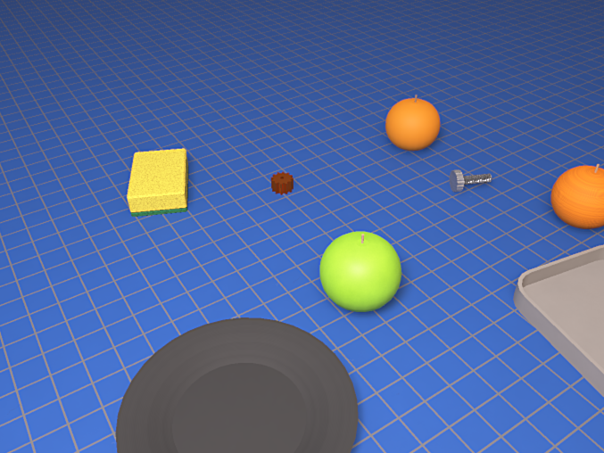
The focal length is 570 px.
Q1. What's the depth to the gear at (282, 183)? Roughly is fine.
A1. 74 cm

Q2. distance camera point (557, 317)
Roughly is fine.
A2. 57 cm

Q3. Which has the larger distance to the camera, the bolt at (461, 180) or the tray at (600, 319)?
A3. The bolt

